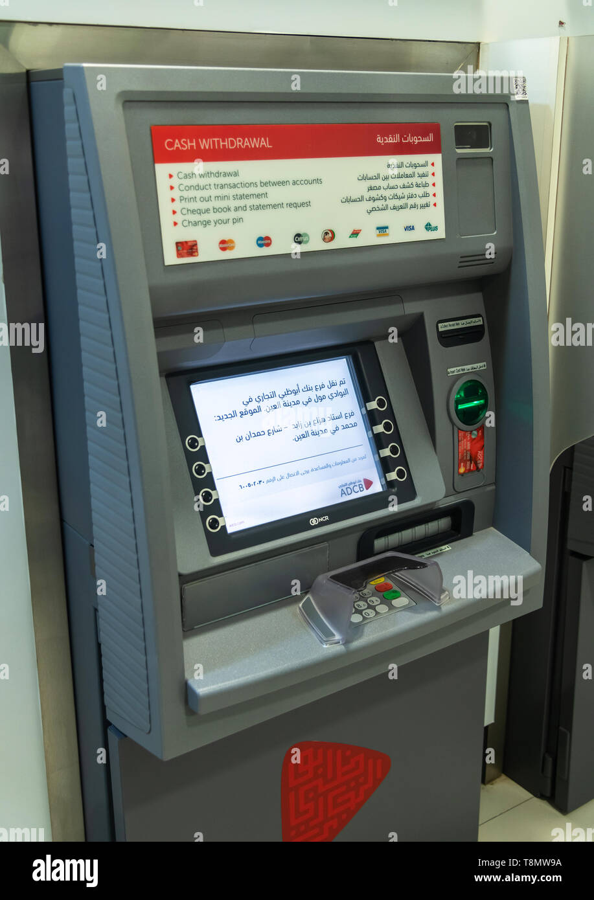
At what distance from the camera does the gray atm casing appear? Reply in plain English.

Roughly 1.74 meters.

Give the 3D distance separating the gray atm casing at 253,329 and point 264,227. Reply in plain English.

That's roughly 0.14 meters.

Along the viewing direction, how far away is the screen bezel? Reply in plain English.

Maybe 1.84 meters.

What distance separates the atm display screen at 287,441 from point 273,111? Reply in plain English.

About 0.45 meters.

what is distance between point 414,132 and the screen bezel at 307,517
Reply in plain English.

About 0.55 meters, straight-line.

